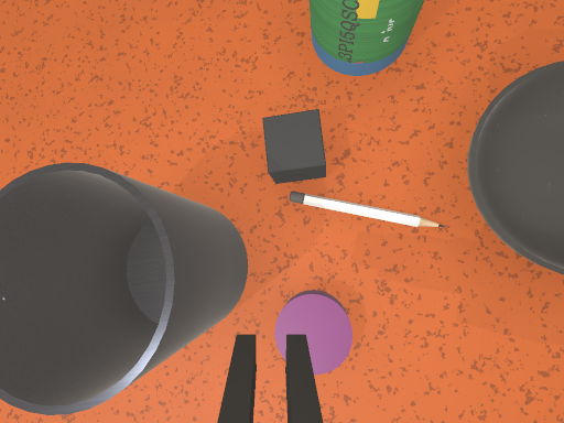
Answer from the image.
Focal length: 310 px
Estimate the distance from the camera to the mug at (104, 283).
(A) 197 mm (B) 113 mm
A
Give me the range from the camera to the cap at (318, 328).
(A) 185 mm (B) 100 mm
A
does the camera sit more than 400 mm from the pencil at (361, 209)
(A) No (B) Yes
A
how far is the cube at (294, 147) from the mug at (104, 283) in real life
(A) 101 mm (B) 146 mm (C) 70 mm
B
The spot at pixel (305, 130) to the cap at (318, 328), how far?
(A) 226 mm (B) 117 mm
B
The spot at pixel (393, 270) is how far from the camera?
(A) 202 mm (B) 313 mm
A
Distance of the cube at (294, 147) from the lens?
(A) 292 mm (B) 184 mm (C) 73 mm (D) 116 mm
B
